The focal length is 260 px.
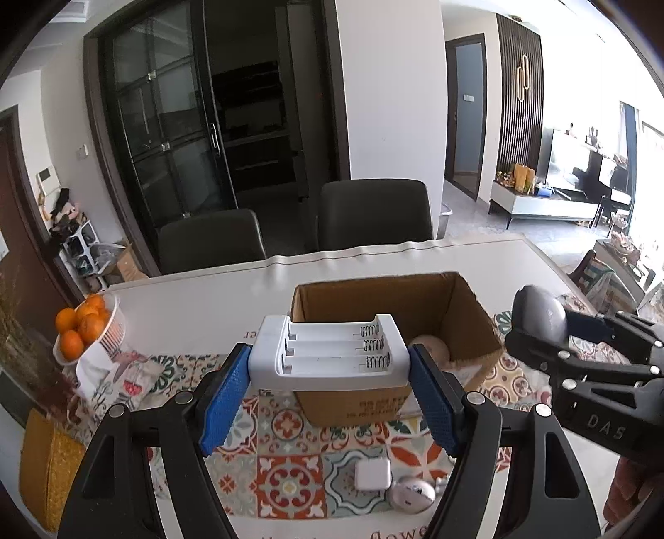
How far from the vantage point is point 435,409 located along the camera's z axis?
73mm

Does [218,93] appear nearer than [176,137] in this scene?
No

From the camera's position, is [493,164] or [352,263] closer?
[352,263]

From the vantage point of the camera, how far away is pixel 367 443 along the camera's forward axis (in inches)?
11.91

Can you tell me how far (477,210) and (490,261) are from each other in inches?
93.09

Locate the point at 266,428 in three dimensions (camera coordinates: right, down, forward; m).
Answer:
(-0.094, 0.219, 0.329)

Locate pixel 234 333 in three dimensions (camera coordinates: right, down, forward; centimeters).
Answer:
(-19.0, 10.3, 48.0)

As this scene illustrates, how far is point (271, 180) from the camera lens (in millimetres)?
3133

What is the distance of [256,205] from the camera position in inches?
112.16

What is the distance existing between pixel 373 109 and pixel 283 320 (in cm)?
136.7

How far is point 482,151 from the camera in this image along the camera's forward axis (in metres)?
2.202

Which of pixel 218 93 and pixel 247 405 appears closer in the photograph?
pixel 247 405

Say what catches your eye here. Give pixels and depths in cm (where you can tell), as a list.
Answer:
- grey rounded case (540,315): 11.8 cm
- patterned table runner (291,481): 26.4 cm
- open cardboard box (399,315)
- white battery charger (330,353): 12.1 cm
- white square adapter (372,474): 24.5 cm

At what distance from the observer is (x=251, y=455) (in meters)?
0.295

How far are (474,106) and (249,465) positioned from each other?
4.149 m

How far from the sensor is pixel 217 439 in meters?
0.064

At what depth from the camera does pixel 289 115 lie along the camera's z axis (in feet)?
4.281

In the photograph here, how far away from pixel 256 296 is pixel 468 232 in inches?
84.74
